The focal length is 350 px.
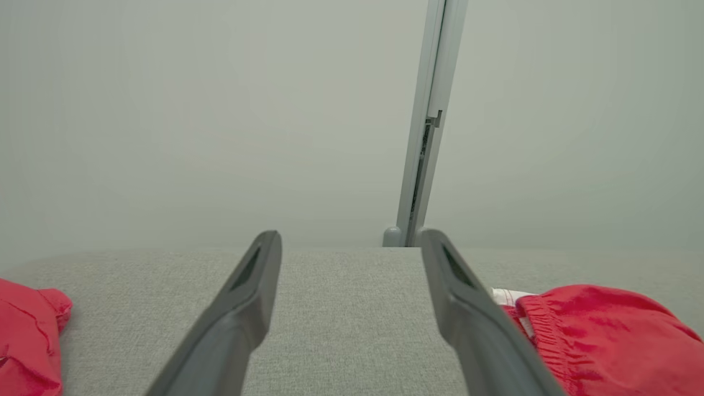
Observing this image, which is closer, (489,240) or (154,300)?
(154,300)

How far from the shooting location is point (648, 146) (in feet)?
2.57

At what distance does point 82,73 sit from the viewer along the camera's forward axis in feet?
1.97

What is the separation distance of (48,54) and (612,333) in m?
0.85

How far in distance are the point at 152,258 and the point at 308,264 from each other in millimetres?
181

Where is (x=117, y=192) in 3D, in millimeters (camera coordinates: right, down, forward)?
(-457, -10, 691)

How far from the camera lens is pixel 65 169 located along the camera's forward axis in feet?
2.17

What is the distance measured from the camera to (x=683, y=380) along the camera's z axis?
0.647ft

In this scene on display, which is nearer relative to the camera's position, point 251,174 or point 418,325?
point 418,325

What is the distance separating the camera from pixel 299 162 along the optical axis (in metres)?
0.71

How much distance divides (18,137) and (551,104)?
1.03 m

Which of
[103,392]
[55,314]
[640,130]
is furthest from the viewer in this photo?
[640,130]

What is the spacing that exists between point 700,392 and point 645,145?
2.586 feet

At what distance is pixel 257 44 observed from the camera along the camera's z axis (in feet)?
2.03

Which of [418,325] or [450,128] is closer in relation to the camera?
[418,325]

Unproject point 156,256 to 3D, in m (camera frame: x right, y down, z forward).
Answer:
(-0.227, 0.069, 0.414)

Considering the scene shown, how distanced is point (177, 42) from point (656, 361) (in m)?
0.73

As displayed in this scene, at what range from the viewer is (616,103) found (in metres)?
0.74

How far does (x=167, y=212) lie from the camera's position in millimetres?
720

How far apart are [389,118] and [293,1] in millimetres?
271

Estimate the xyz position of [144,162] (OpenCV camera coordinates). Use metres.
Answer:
(-0.394, -0.066, 0.675)

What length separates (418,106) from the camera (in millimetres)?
701

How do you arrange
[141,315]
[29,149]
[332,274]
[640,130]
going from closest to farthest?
[141,315], [332,274], [29,149], [640,130]
